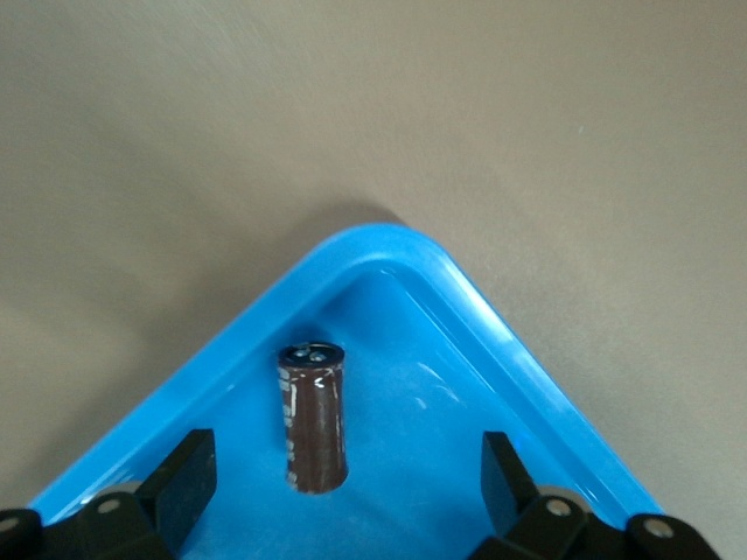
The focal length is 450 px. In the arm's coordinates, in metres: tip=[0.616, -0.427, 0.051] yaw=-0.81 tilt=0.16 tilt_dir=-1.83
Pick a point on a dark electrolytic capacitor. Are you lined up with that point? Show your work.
Dark electrolytic capacitor: pixel (313, 415)
Spot straight below the gripper: (347, 418)
Gap right in the picture ≈ -0.014 m
Gap up in the picture ≈ 0.006 m
Picture right, in the arm's axes = (cos(yaw), sin(yaw)) = (cos(-0.81), sin(-0.81)) = (0.689, -0.724)
Picture up, in the arm's axes = (-sin(yaw), cos(yaw)) = (0.724, 0.689)
Move = gap right * picture right + gap up * picture up = -0.014 * (0.689, -0.724) + 0.006 * (0.724, 0.689) = (-0.005, 0.014) m
Target = tip + move = (0.616, -0.427) + (-0.005, 0.014) = (0.611, -0.413) m
Length of the move = sqrt((-0.005)^2 + 0.014^2) = 0.015 m
Lined up (within 0.02 m)? 0.015 < 0.02, so yes
